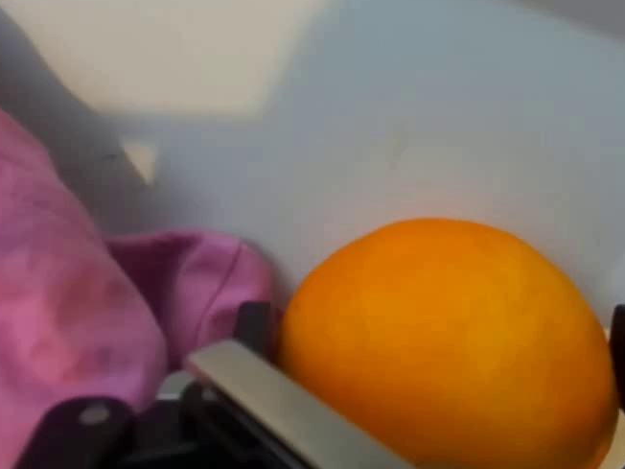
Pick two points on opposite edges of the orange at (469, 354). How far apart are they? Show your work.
True span ~ 7.0 cm
Opposite edges: (329, 255), (607, 452)
Span in pixels = sqrt((607 - 329)**2 + (452 - 255)**2) = 341 px
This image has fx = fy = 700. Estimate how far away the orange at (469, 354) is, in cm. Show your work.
Distance from the camera = focal length * true span / span in pixels = 700 * 7.0 / 341 = 14.4 cm
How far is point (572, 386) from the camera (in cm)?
13.6
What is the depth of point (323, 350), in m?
0.14
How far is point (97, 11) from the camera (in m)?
0.14
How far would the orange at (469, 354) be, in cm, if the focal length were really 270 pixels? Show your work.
Distance from the camera = focal length * true span / span in pixels = 270 * 7.0 / 341 = 5.5 cm
